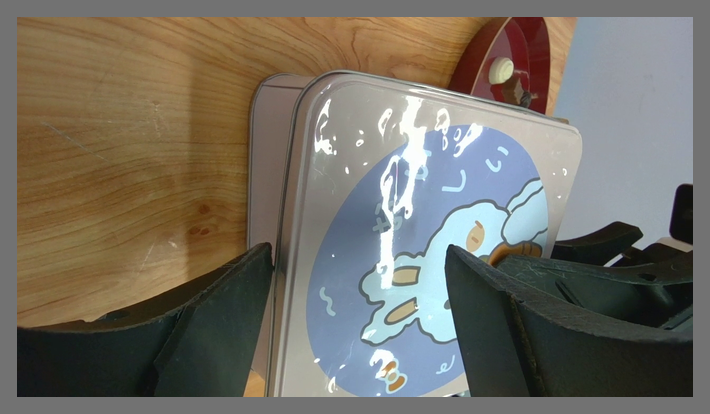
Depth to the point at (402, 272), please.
6.6 inches.
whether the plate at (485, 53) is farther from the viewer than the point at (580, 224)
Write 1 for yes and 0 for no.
0
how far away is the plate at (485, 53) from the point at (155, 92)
10.5 inches.
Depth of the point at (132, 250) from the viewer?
5.5 inches.
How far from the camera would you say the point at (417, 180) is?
6.1 inches.
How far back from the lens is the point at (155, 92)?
5.2 inches.
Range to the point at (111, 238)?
5.3 inches.
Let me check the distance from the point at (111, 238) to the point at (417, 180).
5.0 inches.
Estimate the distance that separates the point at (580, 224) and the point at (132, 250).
31.1 inches.
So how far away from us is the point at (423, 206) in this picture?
6.3 inches.
